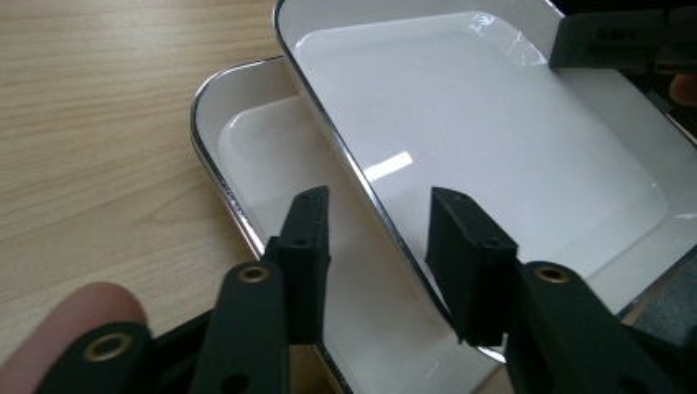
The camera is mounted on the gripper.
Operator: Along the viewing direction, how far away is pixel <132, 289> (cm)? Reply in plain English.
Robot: Around 11.2 cm.
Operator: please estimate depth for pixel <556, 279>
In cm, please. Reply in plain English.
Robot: I'd estimate 6.5 cm.
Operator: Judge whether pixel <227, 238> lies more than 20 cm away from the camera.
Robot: No.
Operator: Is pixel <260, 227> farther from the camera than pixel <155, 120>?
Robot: No.
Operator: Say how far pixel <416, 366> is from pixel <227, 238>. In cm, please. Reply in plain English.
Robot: Somewhere around 7.8 cm.
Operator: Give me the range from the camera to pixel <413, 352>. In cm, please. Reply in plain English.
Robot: Depth: 11.4 cm.
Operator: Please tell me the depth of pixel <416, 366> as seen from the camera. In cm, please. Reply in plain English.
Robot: Roughly 11.4 cm.
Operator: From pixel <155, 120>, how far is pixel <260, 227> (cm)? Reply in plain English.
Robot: They're about 6.8 cm apart.
